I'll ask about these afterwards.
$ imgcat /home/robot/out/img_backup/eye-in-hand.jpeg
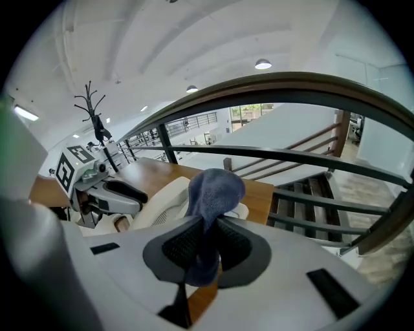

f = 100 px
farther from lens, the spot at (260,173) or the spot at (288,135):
The spot at (260,173).
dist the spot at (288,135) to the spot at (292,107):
1.6 feet.
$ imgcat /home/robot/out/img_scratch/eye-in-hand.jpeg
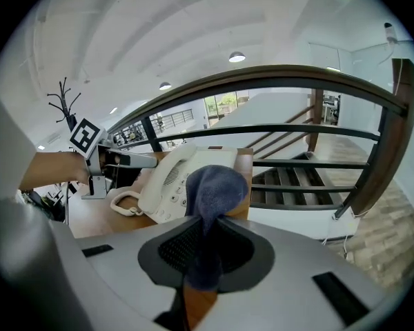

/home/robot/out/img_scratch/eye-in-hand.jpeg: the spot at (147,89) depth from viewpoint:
16.9 feet.
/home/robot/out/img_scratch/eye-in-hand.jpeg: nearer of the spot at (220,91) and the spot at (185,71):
The spot at (220,91).
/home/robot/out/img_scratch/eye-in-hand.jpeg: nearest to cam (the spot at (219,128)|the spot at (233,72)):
The spot at (233,72).
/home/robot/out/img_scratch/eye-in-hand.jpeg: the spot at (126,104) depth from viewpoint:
17.5 feet.
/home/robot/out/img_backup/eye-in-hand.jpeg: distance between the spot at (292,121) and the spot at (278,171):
3.2 feet.
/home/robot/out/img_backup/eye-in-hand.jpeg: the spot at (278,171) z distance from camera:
5.7 feet.
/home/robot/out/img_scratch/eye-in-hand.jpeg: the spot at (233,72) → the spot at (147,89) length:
24.9 feet.
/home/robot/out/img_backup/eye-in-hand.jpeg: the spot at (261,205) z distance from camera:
0.7 feet.
